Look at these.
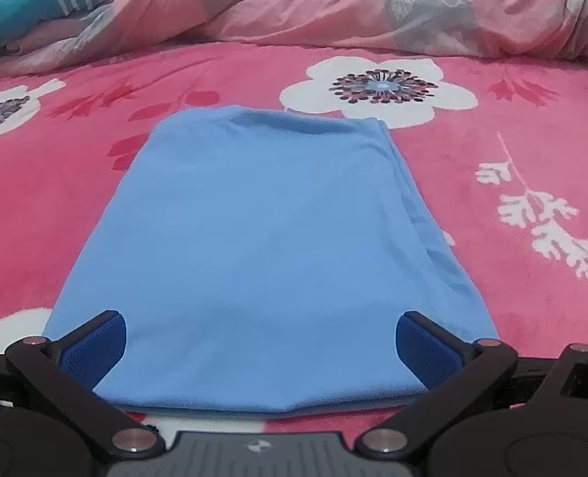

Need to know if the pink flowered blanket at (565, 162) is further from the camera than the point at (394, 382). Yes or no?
yes
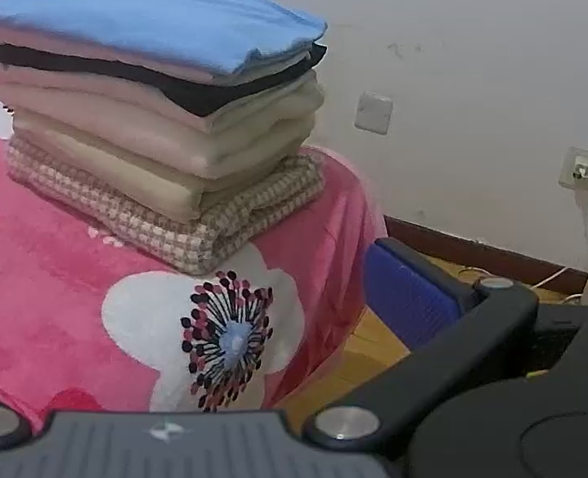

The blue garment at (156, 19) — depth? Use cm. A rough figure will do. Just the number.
51
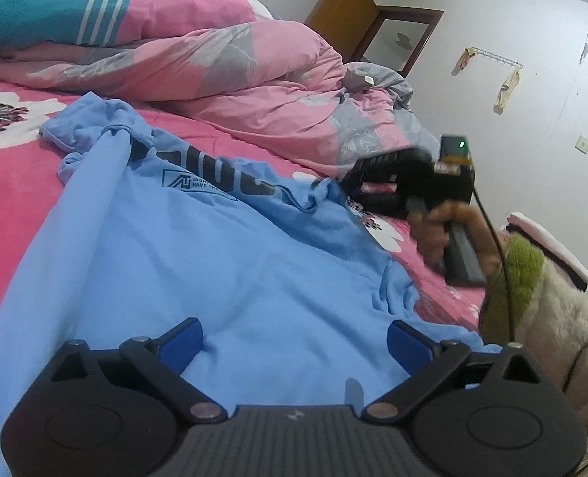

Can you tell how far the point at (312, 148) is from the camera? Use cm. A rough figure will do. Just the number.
62
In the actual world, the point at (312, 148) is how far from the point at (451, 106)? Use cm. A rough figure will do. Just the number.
173
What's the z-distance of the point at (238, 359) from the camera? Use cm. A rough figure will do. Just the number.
14
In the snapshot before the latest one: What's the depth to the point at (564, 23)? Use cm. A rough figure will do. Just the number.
128
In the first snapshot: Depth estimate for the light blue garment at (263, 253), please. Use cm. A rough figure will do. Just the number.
25
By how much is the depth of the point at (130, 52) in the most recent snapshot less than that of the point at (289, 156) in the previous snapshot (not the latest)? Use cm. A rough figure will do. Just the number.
30
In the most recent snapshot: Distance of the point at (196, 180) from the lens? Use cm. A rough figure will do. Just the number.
27
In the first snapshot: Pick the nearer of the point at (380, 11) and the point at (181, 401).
point at (181, 401)
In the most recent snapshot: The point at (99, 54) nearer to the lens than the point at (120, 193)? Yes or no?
no
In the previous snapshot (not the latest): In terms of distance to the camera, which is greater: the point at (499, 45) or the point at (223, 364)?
point at (499, 45)
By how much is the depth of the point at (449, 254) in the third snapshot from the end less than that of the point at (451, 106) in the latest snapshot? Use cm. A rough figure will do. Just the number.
153
